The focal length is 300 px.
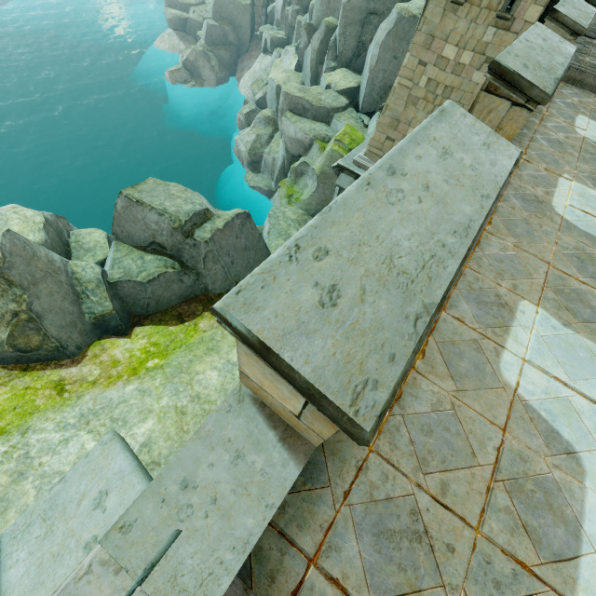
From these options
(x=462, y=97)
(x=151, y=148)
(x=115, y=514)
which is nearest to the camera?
(x=115, y=514)

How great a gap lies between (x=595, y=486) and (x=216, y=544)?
334 centimetres

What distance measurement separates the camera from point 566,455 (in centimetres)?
279

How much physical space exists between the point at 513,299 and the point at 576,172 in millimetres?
4249

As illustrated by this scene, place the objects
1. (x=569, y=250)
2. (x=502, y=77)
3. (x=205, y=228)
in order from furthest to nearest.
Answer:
(x=205, y=228)
(x=569, y=250)
(x=502, y=77)

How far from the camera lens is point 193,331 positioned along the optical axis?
14406 millimetres

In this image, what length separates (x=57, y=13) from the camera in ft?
173

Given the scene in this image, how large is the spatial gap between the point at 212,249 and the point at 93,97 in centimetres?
5153

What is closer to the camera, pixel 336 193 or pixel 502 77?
pixel 502 77

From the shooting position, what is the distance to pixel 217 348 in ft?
44.9

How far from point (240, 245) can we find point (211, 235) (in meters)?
2.18

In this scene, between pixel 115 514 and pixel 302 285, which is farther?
pixel 115 514

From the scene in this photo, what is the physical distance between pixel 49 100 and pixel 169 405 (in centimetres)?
6028

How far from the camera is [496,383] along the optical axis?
310 cm

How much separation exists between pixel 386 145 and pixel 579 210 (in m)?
10.7

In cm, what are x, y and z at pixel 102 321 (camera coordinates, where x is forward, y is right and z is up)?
(1332, -872, -106)

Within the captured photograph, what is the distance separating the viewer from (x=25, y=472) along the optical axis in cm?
879

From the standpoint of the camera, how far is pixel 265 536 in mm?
2184

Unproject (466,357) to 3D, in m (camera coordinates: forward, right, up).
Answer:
(3.23, 1.82, -0.64)

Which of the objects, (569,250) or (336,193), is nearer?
(569,250)

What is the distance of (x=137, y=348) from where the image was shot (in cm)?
1318

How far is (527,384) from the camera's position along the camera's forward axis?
10.3 feet

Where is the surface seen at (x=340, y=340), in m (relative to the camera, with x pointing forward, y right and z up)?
(1.05, 0.15, -0.15)
